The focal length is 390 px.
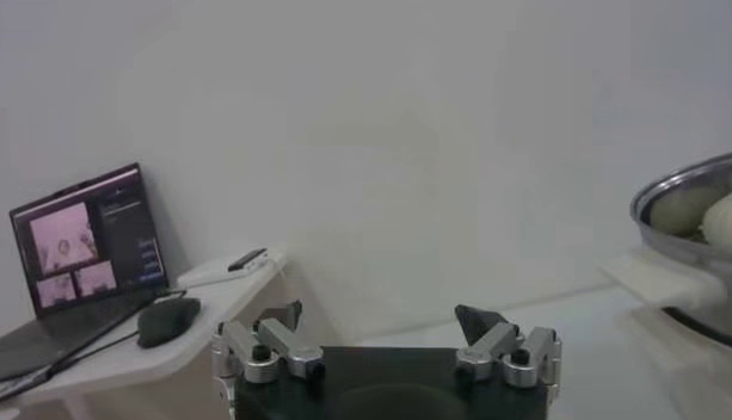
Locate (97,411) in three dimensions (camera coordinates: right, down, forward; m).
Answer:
(-0.651, 0.487, 0.934)

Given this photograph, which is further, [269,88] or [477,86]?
[269,88]

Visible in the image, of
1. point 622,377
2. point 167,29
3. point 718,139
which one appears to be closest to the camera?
point 622,377

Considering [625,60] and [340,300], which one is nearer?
[625,60]

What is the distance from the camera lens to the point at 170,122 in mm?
746

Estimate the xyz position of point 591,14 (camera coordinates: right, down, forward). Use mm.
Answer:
(329, -284, 571)

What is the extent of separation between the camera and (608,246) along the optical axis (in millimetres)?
636

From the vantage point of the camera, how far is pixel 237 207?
0.75m

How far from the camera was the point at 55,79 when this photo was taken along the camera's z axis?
0.78 m

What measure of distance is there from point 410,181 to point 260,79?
319 mm

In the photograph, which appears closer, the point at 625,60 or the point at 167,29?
the point at 625,60

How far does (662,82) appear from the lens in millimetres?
573

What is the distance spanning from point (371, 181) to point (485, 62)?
264 mm

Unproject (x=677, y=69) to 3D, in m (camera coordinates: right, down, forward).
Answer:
(0.450, -0.202, 0.564)

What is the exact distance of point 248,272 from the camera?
0.67m

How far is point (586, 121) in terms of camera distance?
0.60 m

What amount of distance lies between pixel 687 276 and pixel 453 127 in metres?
0.42

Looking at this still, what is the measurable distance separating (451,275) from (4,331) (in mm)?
1078

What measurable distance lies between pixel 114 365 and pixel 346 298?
388 millimetres

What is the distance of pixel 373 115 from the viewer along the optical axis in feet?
2.19

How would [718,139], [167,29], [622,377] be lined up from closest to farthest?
[622,377], [718,139], [167,29]

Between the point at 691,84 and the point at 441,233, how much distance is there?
422mm

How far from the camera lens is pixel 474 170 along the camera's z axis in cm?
65.3
